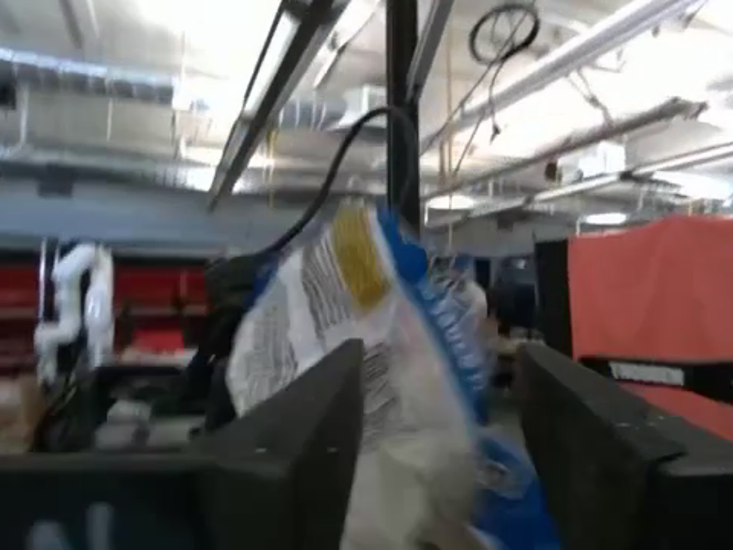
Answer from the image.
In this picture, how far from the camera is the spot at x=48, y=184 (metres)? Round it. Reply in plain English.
The spot at x=48, y=184 sits about 4.3 meters away.
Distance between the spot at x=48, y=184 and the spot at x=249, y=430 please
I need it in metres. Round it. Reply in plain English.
Just about 5.1 meters.
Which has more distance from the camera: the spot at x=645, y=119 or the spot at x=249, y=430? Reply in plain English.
The spot at x=645, y=119 is the farther one.
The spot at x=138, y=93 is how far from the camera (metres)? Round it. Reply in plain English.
The depth is 3.9 meters.
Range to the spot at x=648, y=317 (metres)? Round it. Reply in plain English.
Depth: 2.6 meters.
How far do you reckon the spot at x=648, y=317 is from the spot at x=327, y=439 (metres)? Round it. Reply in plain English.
That's roughly 2.9 meters.
